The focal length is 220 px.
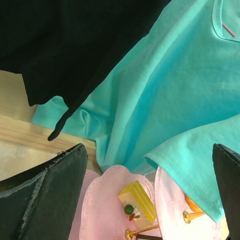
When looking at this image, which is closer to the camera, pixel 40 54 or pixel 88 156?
pixel 40 54

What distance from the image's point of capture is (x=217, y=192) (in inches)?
8.26

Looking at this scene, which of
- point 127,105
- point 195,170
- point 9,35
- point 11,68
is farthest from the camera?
point 127,105

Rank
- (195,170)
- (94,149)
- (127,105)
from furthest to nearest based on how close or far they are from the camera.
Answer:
(94,149) → (127,105) → (195,170)

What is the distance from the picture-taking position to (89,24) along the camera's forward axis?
266mm

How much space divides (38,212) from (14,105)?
378mm

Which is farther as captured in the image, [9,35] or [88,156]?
[88,156]

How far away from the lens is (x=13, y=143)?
386 millimetres

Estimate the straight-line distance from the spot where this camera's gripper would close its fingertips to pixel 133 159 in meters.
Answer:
0.27

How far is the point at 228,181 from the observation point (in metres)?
0.11

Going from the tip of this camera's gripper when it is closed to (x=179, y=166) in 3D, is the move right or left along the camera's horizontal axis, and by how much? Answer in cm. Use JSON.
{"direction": "right", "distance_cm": 4.8}

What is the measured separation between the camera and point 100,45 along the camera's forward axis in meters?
0.28

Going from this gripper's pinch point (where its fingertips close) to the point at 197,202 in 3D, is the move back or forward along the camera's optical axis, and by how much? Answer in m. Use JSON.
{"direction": "forward", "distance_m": 0.067}

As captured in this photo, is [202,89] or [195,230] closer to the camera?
[195,230]

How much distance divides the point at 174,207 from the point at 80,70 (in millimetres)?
221

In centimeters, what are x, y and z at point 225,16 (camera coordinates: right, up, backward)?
(16.8, 16.5, -32.2)

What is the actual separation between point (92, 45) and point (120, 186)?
0.21 metres

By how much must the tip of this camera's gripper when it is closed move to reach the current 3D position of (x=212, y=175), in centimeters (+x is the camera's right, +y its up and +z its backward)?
(8.0, -4.1, -7.5)

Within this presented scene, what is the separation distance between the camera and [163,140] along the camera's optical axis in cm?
36.2

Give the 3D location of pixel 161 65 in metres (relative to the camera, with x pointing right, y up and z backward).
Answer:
(0.074, 0.098, -0.381)

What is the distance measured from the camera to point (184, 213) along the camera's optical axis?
25.8 centimetres

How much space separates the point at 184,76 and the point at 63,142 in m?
0.24

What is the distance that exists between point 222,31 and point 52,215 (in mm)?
325

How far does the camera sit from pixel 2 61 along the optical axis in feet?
1.09

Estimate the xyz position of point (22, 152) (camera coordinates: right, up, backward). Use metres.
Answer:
(-0.164, -0.056, -0.393)

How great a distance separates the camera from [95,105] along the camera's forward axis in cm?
49.5

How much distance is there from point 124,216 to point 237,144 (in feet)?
0.65
